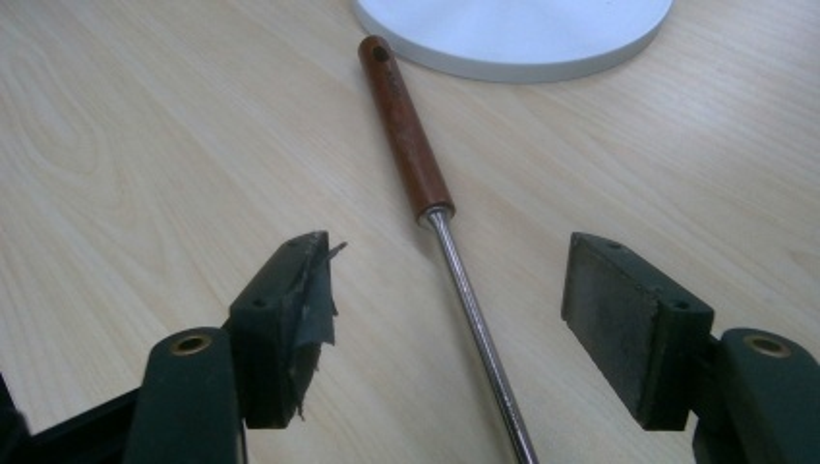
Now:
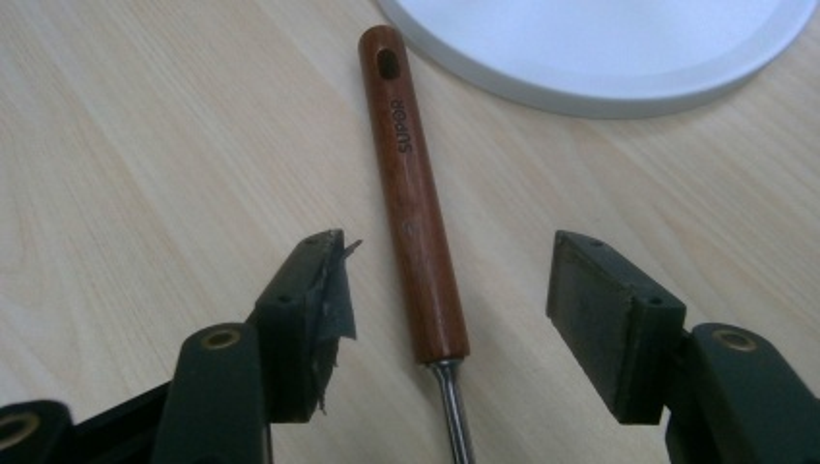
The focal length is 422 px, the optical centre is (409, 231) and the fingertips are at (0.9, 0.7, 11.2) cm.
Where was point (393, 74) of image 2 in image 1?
[384, 57]
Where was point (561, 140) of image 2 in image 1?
[507, 97]
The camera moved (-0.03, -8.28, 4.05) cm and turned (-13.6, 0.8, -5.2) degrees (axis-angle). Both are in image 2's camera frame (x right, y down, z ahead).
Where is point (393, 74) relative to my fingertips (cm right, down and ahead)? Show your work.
In image 1: (384, 57)
Lens distortion: small
Without the rotation = (384, 57) rotated by (13.6, -0.8, 5.2) degrees = (397, -78)
Shift in y = -78 - 74 = -152 px
Pixels from centre = -78 - 231 = -309 px
Depth = (focal length * move down - pixels from centre * move ahead) / shift = (422 * (-8.28) - (-309) * 4.05) / (-152) = (-3494.16 - (-1251.45)) / (-152) = -2242.71 / (-152) = 14.8 cm
Right of the camera = (x - centre x) * depth / focal length = (393 - 409) * 14.8 / 422 = -0.6 cm
Down from the camera = (y - centre y) * depth / focal length = (74 - 231) * 14.8 / 422 = -5.5 cm
Offset = (right, down, depth) - fingertips = (-0.6, -5.5, 14.8) - (0.9, 0.7, 11.2) = (-1.5, -6.2, 3.6) cm
Between the fingers? no
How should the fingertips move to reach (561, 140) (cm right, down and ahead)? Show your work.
In image 1: (507, 97)
Lens distortion: small
Without the rotation = (507, 97) rotated by (13.6, -0.8, 5.2) degrees = (529, -13)
Shift in y = -13 - 140 = -153 px
Pixels from centre = -13 - 231 = -244 px
Depth = (focal length * move down - pixels from centre * move ahead) / shift = (422 * (-8.28) - (-244) * 4.05) / (-153) = (-3494.16 - (-988.2)) / (-153) = -2505.96 / (-153) = 16.4 cm
Right of the camera = (x - centre x) * depth / focal length = (561 - 409) * 16.4 / 422 = 5.9 cm
Down from the camera = (y - centre y) * depth / focal length = (140 - 231) * 16.4 / 422 = -3.5 cm
Offset = (right, down, depth) - fingertips = (5.9, -3.5, 16.4) - (0.9, 0.7, 11.2) = (5.0, -4.2, 5.2) cm
Between the fingers? no
